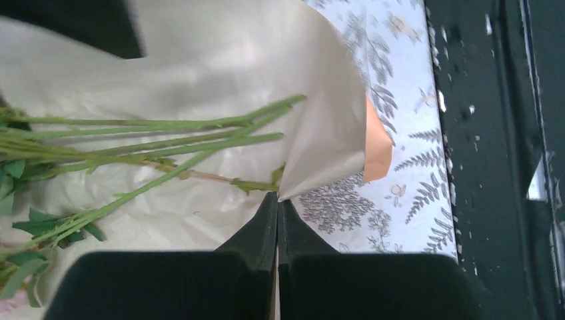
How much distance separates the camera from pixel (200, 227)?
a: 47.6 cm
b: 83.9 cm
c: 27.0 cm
c
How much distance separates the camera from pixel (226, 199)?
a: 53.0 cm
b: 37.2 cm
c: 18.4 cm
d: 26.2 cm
d
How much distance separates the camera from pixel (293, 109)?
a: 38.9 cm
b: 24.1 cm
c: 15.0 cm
b
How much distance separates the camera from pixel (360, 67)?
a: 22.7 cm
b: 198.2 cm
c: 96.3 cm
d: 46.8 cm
a
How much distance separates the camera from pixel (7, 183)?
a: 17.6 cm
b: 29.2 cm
b
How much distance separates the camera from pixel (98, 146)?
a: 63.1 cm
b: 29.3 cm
b
